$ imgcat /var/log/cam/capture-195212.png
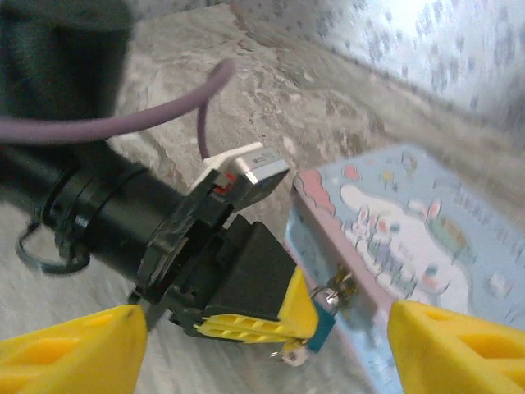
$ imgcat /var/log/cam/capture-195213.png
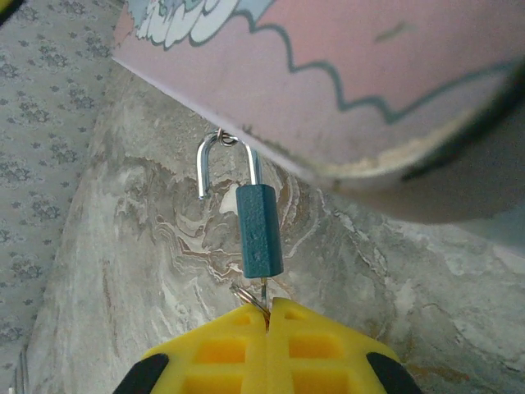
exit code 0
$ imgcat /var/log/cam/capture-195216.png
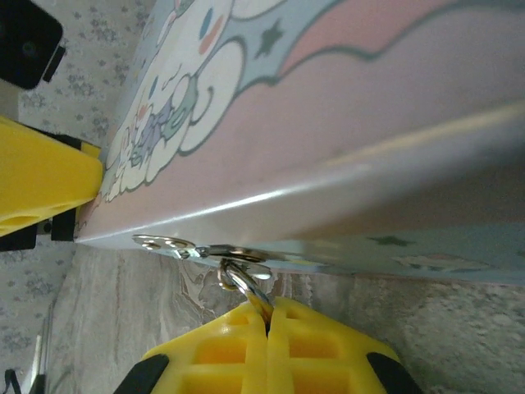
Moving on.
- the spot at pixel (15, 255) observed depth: 60 cm
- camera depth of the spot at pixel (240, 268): 8 cm
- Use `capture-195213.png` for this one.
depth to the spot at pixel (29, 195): 59 cm
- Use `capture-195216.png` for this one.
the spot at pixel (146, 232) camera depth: 7 cm
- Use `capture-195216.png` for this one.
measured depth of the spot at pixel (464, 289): 8 cm
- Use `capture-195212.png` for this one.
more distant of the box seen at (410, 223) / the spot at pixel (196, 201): The box seen at (410, 223)
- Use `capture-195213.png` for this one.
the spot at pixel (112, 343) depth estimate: 26 cm
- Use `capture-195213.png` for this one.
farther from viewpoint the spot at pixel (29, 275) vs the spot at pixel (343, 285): The spot at pixel (29, 275)
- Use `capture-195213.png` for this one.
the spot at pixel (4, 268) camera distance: 57 cm
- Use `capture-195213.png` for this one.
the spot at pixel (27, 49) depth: 59 cm
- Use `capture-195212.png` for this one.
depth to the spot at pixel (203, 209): 15 cm
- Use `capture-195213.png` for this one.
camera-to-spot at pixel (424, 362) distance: 8 cm
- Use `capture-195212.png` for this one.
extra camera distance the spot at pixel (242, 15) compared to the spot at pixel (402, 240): 46 cm
